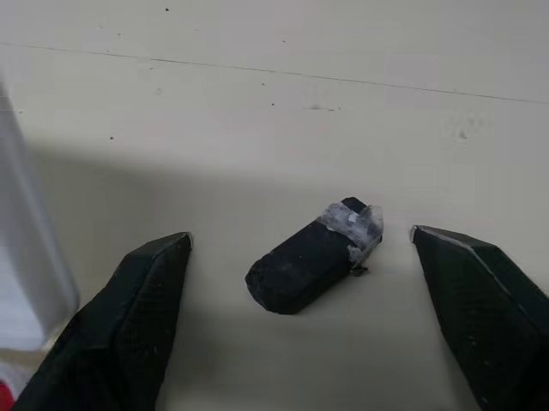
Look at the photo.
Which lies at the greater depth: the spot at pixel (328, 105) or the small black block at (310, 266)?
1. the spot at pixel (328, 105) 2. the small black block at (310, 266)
1
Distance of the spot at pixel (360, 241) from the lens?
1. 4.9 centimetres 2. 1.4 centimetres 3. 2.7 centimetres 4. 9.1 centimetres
4
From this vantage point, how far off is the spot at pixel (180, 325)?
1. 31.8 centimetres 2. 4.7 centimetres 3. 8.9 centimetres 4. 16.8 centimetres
3
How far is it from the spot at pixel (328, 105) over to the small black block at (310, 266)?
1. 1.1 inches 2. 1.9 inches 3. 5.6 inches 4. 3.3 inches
4
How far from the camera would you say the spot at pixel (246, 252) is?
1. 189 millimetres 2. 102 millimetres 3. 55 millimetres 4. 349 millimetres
2
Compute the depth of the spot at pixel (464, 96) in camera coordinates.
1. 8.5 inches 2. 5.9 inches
2
